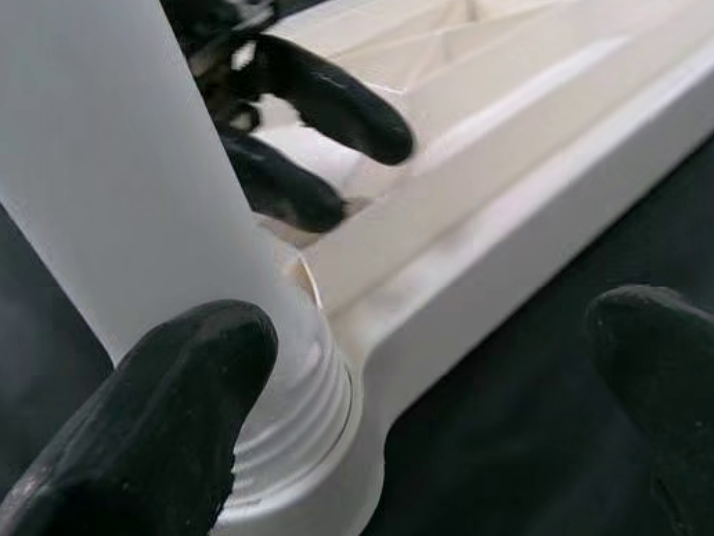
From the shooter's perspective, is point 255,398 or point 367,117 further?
point 367,117

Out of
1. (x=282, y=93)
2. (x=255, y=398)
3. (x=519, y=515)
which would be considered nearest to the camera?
(x=255, y=398)

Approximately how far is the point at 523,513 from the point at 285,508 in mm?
67

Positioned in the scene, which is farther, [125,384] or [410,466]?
[410,466]

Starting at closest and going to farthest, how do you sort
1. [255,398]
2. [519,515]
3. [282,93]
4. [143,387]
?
[143,387] → [255,398] → [519,515] → [282,93]

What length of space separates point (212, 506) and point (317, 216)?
122 millimetres

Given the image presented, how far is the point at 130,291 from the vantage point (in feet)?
0.311

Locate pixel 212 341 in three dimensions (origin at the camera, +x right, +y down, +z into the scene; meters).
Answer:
(-0.020, 0.010, 0.078)

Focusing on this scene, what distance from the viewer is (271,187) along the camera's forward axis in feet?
0.638

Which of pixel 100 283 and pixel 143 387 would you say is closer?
pixel 143 387

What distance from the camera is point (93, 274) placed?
3.65 inches

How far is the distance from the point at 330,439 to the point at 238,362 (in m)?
0.063

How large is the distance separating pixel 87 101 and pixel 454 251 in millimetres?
121

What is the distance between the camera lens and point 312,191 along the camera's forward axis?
190 mm

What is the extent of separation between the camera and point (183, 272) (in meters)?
0.096

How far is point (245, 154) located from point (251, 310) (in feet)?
0.383

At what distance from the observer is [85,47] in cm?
8.3

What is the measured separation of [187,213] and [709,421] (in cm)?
8.4

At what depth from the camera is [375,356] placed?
161mm

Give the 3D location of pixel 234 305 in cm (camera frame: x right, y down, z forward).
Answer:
(-2.0, 0.6, 9.3)

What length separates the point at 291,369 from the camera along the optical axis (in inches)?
4.71

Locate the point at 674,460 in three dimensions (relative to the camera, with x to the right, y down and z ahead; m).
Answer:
(0.044, 0.026, 0.075)

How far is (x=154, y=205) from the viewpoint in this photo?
9.4 cm
